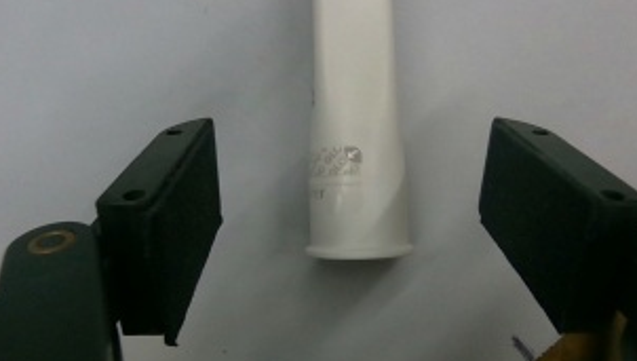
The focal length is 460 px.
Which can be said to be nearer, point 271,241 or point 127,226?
point 127,226

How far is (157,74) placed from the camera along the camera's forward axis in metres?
0.13

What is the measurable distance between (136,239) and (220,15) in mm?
80

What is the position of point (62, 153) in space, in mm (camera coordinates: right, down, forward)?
(-71, -8, 126)

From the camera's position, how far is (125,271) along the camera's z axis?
0.07 m

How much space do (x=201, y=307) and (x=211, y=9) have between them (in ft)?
0.27

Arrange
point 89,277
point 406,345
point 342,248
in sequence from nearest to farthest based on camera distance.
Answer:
1. point 89,277
2. point 342,248
3. point 406,345

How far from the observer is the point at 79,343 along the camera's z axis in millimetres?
52

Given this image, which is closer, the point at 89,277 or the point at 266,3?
the point at 89,277

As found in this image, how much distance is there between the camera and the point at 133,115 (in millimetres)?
126

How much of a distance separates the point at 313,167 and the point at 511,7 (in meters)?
0.07

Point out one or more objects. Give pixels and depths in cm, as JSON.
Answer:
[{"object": "tube", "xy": [353, 108], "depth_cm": 10.5}]

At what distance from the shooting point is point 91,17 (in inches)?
5.00

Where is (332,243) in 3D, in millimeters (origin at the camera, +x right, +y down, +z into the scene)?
(3, 14, 103)

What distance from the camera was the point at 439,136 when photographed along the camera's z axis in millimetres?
124

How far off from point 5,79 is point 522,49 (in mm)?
145

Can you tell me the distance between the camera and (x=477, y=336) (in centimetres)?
12.4

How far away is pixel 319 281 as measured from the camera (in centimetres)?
12.4
